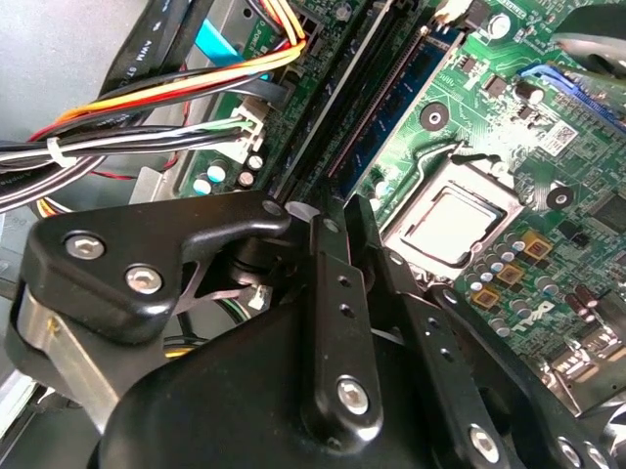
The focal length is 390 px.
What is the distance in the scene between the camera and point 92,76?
16.9cm

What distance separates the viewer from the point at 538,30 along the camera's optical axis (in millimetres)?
142

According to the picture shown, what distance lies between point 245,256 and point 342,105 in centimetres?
7.7

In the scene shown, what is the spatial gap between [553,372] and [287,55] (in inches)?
9.50

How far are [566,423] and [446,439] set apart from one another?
4.0 cm

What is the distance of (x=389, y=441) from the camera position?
6.7cm

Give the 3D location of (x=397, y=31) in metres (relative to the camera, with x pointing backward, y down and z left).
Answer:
(-0.137, -0.071, -0.031)

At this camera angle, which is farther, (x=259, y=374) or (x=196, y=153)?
(x=196, y=153)

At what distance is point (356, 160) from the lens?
0.157m

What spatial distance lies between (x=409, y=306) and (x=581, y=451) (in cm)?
4.5

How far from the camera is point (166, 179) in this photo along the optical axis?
0.188 m

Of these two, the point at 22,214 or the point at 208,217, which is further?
the point at 22,214

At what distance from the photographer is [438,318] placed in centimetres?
10.0

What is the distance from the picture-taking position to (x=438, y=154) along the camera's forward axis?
0.168 meters

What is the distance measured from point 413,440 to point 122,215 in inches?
2.91

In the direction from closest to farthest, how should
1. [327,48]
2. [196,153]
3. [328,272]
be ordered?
[328,272], [327,48], [196,153]

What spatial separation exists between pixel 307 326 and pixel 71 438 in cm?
20.2

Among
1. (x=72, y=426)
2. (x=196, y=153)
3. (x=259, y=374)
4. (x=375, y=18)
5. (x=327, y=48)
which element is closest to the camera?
(x=259, y=374)

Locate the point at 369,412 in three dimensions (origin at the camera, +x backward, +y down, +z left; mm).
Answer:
(-64, 30, -10)

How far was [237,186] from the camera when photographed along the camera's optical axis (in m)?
0.169

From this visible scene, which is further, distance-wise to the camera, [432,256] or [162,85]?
[432,256]

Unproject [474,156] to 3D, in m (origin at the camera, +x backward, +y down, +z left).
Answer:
(-0.167, -0.032, -0.071)

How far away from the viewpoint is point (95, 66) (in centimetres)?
16.7
